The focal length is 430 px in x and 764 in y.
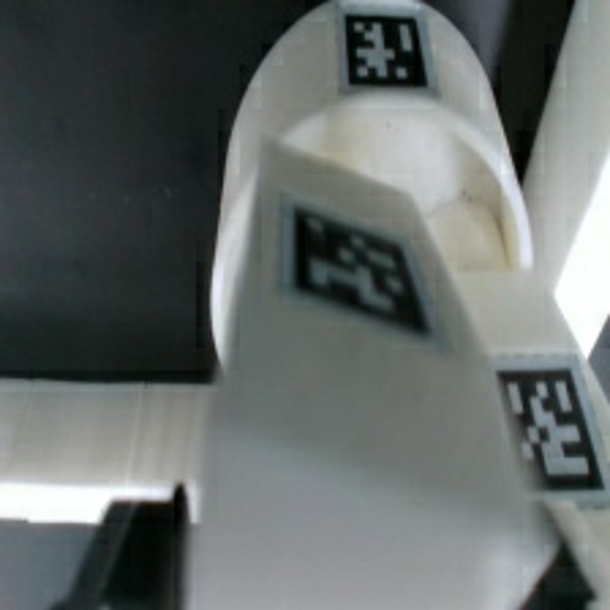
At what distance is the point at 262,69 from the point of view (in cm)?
13.2

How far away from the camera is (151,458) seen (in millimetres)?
192

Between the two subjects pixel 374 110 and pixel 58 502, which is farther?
pixel 58 502

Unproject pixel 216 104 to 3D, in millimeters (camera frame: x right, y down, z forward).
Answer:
(-30, -36, 141)

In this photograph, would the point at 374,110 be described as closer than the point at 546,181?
Yes

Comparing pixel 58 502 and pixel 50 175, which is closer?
pixel 50 175

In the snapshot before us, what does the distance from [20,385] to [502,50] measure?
21.6cm

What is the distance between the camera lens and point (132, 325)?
18.7 centimetres

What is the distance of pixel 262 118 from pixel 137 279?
0.273ft

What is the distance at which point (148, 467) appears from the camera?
190 mm

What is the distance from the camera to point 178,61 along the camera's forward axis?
134 mm

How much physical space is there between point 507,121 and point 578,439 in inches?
2.50

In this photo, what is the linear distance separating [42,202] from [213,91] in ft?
0.237

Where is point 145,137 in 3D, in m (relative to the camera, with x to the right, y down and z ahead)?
(-0.056, -0.031, 0.146)

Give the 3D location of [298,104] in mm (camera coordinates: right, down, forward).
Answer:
(-3, -30, 116)

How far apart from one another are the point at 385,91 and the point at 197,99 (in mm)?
62

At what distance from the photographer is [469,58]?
130 millimetres

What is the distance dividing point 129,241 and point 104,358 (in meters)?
0.048

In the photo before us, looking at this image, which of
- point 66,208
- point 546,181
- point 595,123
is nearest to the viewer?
point 595,123

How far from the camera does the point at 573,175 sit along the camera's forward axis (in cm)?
12.1

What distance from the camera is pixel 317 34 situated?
4.89 inches

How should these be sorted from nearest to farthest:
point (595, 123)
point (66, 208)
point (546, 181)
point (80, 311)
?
point (595, 123), point (546, 181), point (66, 208), point (80, 311)

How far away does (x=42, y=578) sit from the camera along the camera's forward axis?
0.982ft
